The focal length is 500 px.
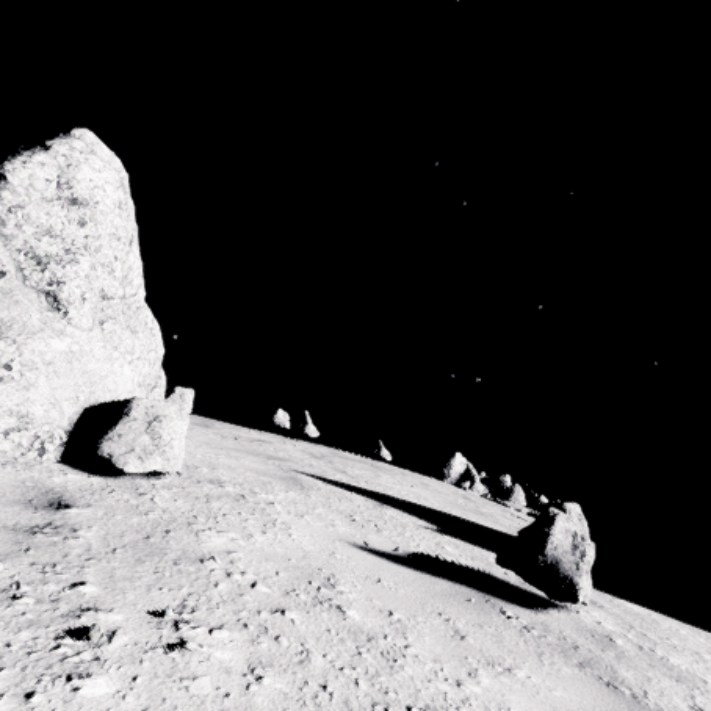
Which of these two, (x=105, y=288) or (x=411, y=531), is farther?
(x=411, y=531)

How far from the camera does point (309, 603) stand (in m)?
2.25

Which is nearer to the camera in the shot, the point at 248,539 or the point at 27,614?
the point at 27,614

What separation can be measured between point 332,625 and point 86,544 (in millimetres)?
1129

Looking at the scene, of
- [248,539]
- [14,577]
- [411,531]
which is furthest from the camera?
[411,531]

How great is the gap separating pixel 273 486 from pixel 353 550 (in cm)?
172

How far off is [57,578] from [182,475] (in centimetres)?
242

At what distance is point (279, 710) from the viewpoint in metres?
1.41

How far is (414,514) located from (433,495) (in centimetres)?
361

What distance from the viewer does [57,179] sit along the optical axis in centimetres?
358

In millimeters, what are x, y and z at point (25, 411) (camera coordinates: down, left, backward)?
(384, 2143, -3359)

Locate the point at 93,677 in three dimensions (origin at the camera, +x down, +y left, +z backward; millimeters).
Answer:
(869, 699, -1327)

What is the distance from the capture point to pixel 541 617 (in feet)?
10.3

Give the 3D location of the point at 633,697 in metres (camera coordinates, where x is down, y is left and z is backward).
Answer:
(1.66, -1.35, -2.27)

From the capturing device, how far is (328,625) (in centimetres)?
208

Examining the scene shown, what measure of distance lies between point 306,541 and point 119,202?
292 centimetres

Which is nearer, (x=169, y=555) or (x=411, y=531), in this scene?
(x=169, y=555)

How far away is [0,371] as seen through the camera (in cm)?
331

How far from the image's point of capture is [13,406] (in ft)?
10.9

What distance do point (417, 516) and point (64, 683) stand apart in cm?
490

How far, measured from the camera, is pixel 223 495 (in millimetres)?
3889

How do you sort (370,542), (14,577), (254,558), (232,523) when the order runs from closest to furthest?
(14,577)
(254,558)
(232,523)
(370,542)

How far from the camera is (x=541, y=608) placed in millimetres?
3376
